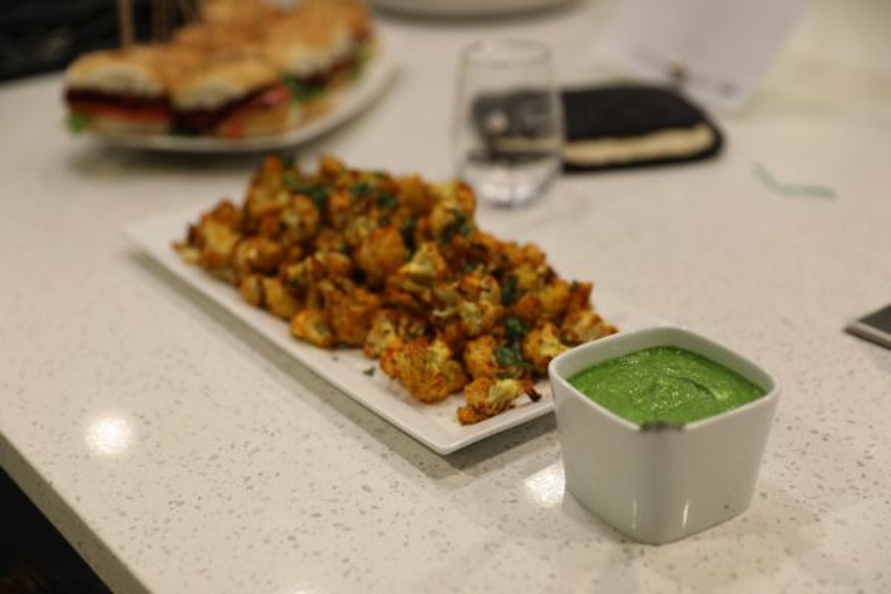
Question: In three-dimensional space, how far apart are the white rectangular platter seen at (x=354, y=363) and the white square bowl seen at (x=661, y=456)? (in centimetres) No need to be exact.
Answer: 20 cm

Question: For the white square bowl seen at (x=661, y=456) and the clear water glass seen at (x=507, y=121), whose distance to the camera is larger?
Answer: The clear water glass

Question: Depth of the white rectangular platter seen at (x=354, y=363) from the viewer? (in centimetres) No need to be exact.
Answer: 82 cm

